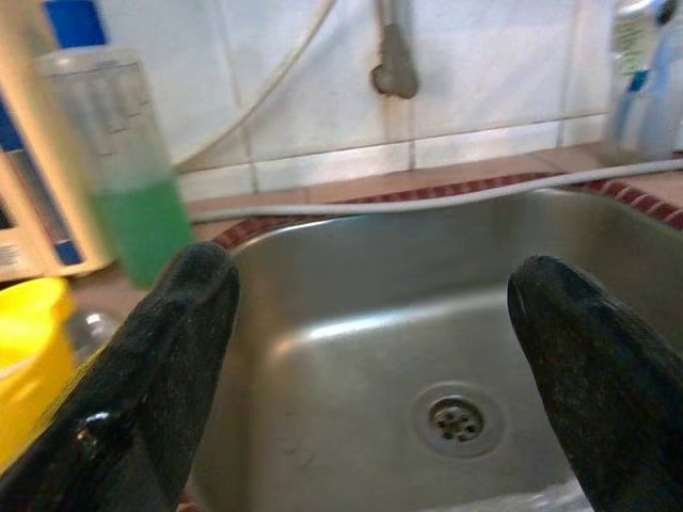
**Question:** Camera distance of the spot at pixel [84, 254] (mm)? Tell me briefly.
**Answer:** In camera coordinates, the spot at pixel [84, 254] has a depth of 330 mm.

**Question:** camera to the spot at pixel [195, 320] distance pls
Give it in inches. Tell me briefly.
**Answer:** From the viewpoint of this photo, the spot at pixel [195, 320] is 2.9 in away.

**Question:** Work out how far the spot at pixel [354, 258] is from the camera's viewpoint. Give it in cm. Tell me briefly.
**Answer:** From where the picture was taken, the spot at pixel [354, 258] is about 47.2 cm away.

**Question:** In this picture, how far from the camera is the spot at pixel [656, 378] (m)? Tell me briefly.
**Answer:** The range from the camera to the spot at pixel [656, 378] is 0.061 m.

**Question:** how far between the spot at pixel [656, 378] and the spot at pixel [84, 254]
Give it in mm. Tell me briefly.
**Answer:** Going straight from the spot at pixel [656, 378] to the spot at pixel [84, 254] covers 364 mm.

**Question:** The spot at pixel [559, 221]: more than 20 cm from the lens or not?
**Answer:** Yes

